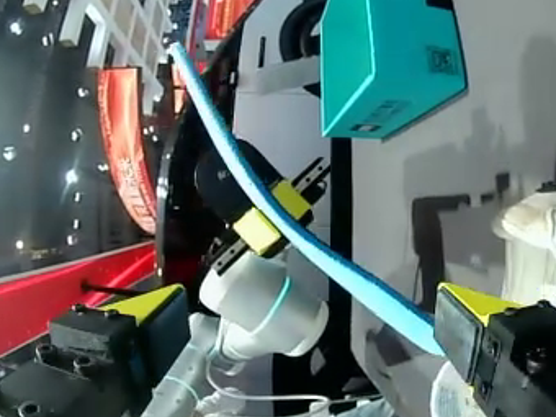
1. Tell me how much more distant the point at <404, 216> is than the point at <442, 241>. Use a full sentence.
The difference in camera distance, the point at <404, 216> minus the point at <442, 241>, is 0.15 m.
2. Could you estimate how far the point at <183, 216> is from the camera? Use a full sentence.
The z-distance from the camera to the point at <183, 216> is 2.73 m.
3. Roughly how much farther back than the point at <61, 177> is the point at <141, 46>? Use a full sentence.
How much farther the point at <141, 46> is than the point at <61, 177> from the camera: 0.95 m.
4. Is it the case that the point at <84, 79> is closer to the camera than the point at <430, 138>? Write 1 for yes and 0 for no.
0
5. what's the real distance the point at <84, 79> to the point at <430, 138>
Use a full sentence.
The distance separating the point at <84, 79> and the point at <430, 138> is roughly 7.19 m.
